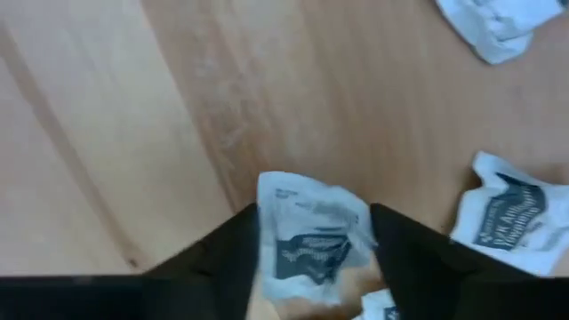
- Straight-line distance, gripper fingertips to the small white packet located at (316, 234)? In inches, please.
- Around 0.5 in.
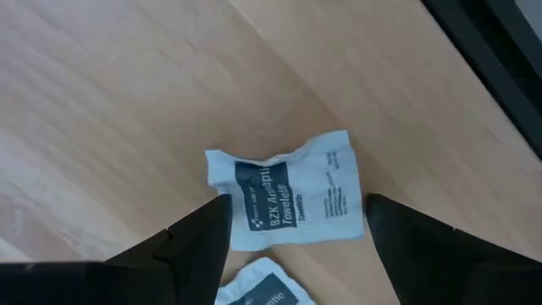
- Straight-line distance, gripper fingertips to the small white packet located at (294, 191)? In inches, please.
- Around 0.5 in.
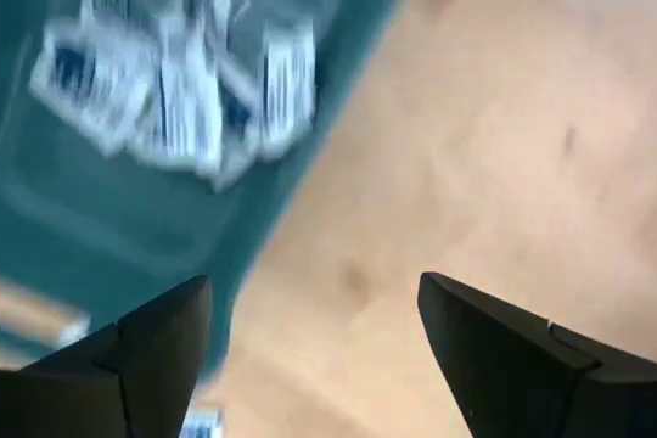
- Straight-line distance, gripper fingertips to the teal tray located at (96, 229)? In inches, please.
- Around 5.2 in.
